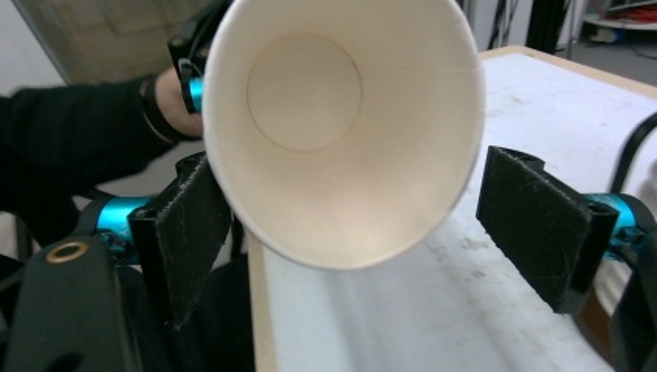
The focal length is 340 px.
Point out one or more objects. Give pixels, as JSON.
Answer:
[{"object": "cup", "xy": [341, 124]}]

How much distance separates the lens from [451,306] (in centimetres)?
24.1

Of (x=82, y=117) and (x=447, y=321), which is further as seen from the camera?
(x=82, y=117)

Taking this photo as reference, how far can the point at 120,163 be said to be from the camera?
33.8 cm

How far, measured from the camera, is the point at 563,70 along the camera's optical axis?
1.752 feet

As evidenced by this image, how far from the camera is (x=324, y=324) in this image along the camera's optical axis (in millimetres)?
245

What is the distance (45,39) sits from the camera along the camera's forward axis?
1.923 metres

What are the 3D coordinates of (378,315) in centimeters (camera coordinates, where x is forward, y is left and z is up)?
(24.4, -3.7, -9.4)

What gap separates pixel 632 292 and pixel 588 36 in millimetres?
3188

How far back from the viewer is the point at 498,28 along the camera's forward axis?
1.217 m

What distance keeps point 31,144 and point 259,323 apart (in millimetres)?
285

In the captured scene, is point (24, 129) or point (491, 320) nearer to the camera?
point (491, 320)

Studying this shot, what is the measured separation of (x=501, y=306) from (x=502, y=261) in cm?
4.2

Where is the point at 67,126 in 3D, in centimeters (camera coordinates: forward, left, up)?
(31.8, 24.8, 5.6)

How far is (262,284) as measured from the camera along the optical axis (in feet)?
0.931

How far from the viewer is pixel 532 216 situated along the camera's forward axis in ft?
0.281

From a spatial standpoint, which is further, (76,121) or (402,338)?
(76,121)

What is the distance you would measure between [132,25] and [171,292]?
2.466 m
